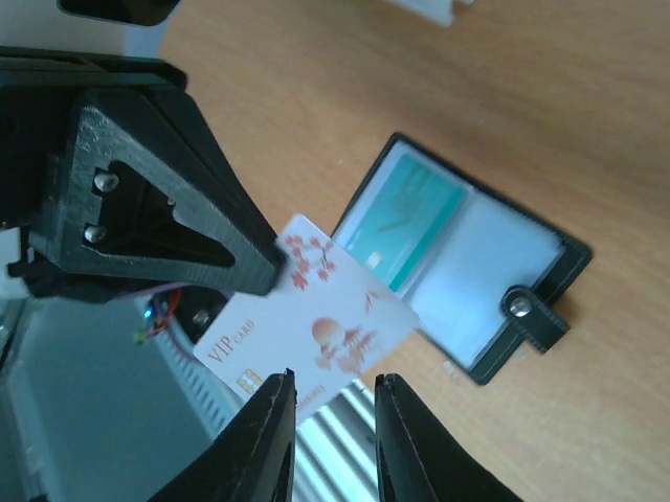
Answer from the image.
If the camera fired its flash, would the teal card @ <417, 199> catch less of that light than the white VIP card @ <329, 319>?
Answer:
Yes
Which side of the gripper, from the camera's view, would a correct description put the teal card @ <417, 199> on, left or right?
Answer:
Right
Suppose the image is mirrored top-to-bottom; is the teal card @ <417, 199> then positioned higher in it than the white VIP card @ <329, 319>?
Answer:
No
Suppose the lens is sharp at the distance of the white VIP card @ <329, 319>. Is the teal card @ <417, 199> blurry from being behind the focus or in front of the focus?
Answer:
Behind the focus
